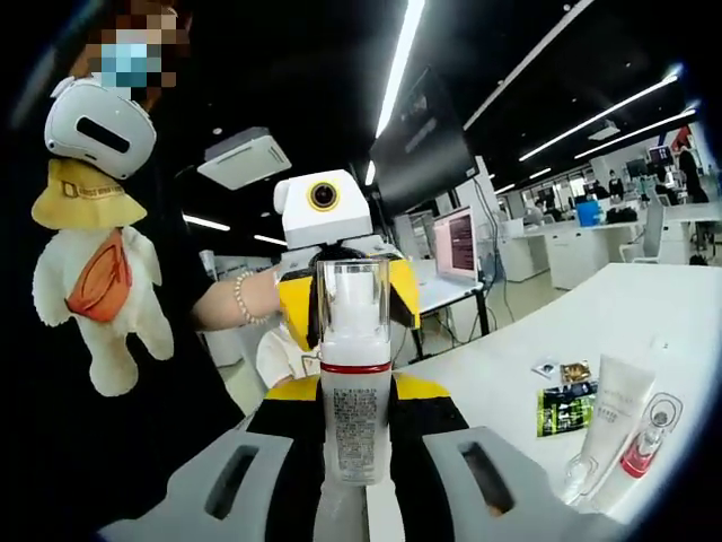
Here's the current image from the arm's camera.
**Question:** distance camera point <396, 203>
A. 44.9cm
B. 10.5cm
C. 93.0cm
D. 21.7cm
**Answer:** C

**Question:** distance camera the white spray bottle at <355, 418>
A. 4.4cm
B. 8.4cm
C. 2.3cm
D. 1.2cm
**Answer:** B

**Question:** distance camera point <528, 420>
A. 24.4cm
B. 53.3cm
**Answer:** A

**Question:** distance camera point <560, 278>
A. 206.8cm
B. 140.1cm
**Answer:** A

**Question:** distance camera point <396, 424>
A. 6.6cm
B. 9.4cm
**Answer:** A

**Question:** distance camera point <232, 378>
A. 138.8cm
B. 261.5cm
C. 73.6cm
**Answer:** B

